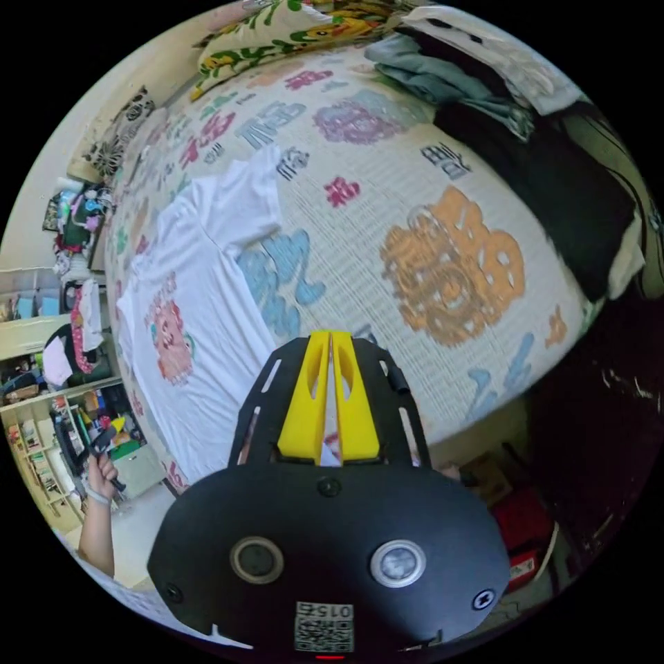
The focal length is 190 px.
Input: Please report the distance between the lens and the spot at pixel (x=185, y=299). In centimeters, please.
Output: 31.4 centimeters.
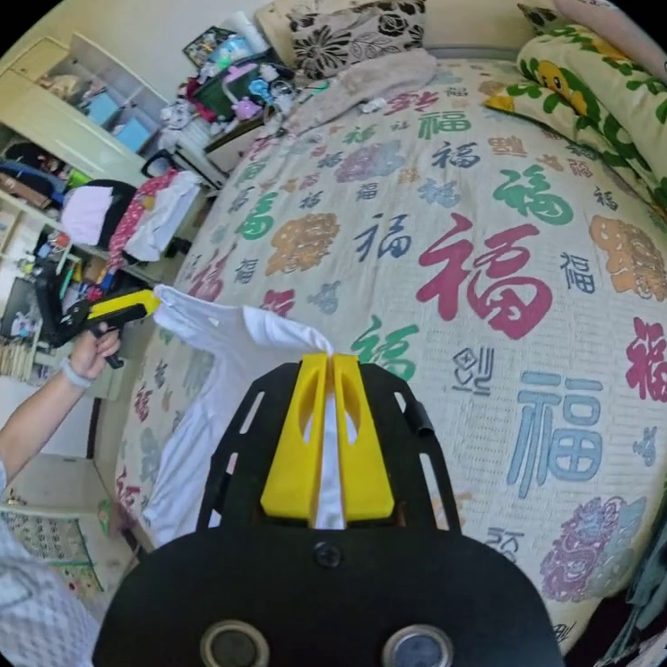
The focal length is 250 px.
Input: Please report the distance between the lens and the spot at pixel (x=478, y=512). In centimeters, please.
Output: 22.6 centimeters.
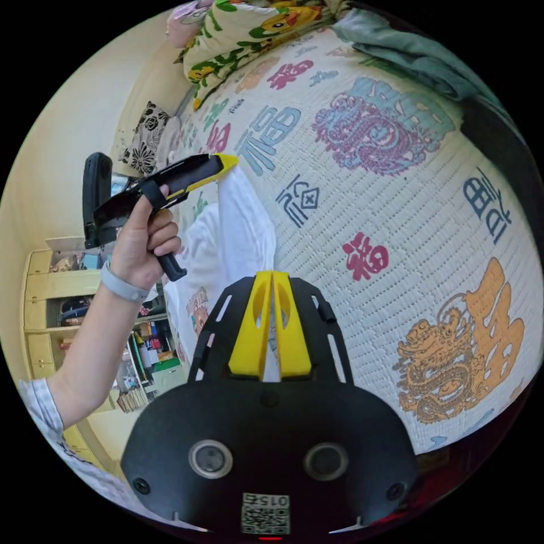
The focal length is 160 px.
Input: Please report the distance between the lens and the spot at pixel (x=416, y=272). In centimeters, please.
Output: 11.4 centimeters.
